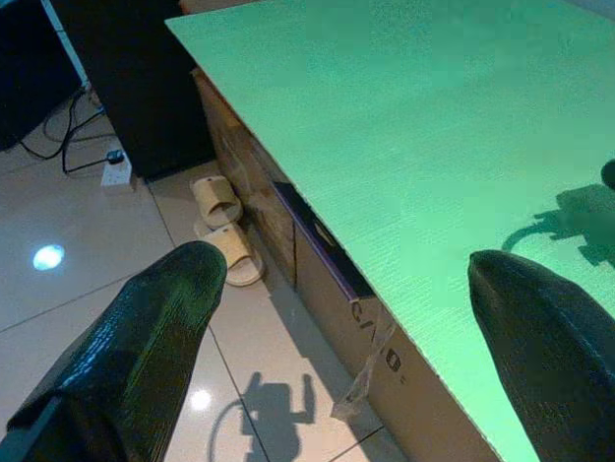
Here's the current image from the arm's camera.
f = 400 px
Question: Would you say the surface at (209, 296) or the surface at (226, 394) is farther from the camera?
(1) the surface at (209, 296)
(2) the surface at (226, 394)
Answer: 2

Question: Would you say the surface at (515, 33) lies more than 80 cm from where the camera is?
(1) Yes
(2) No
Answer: 2

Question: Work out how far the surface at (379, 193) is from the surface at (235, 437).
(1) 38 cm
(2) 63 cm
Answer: 2

